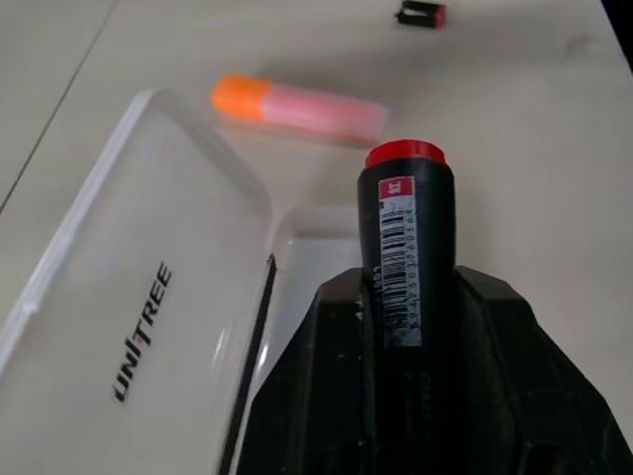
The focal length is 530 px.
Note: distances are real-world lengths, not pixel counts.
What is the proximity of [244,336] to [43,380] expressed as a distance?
0.098 m

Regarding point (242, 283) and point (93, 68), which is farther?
point (93, 68)

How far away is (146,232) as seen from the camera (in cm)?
19.9

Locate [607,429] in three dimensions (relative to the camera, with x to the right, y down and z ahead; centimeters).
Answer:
(3.5, 2.3, 5.9)

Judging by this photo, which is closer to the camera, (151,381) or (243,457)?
(243,457)

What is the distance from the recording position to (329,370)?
0.066 m

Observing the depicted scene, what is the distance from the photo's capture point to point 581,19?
376mm

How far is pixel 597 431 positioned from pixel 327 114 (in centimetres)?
27.5

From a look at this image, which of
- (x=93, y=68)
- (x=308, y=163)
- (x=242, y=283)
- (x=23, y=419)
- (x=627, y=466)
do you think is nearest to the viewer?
(x=627, y=466)

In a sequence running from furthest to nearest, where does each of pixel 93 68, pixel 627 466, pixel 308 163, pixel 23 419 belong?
pixel 93 68, pixel 308 163, pixel 23 419, pixel 627 466

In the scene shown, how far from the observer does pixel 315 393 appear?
64mm

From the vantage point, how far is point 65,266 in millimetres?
167

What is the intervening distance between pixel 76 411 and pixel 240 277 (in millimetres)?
97

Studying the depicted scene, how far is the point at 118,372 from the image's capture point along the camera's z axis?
18.0 centimetres

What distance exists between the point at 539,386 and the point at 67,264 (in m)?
0.149

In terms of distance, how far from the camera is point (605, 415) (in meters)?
0.060

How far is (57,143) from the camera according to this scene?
342 millimetres

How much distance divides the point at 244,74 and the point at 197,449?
249 millimetres

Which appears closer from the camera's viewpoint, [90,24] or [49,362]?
[49,362]

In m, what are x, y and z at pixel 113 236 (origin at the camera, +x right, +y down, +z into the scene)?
(-0.070, 0.000, 0.186)

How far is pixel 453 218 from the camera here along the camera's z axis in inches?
3.80

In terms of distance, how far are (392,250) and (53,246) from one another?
0.121 meters

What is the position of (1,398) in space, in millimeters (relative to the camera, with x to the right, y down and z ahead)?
(-84, 43, 145)
